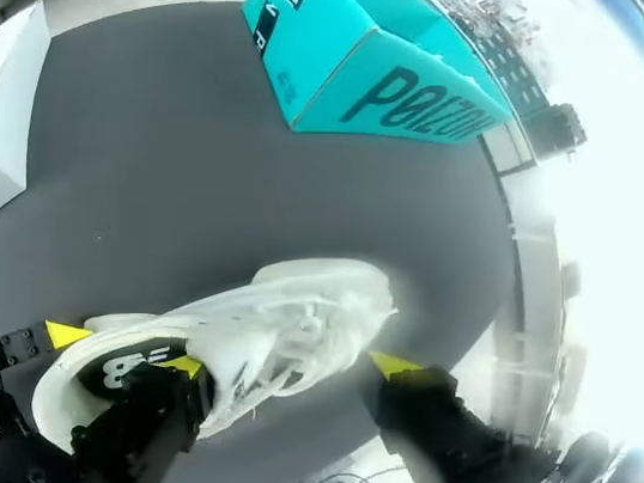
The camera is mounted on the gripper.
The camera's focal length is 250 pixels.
**what is distance of the surface at x=485, y=111 to the camera**
The image puts the surface at x=485, y=111 at a depth of 29.5 cm.

**Find the distance between the surface at x=429, y=346 and the camera.**
From where the picture was taken, the surface at x=429, y=346 is about 32.2 cm away.

**Quick one: how much further out is the surface at x=455, y=364 than the surface at x=238, y=271?**
The range offset of the surface at x=455, y=364 beyond the surface at x=238, y=271 is 14.3 cm.

**Which is farther from the spot the photo was taken from, the surface at x=103, y=237 or the surface at x=420, y=104?**
Seen from the camera, of the surface at x=103, y=237 and the surface at x=420, y=104 the further one is the surface at x=420, y=104.

**From this vantage point, how far off is the surface at x=449, y=150?**
Seen from the camera, the surface at x=449, y=150 lies at a depth of 43.8 cm.

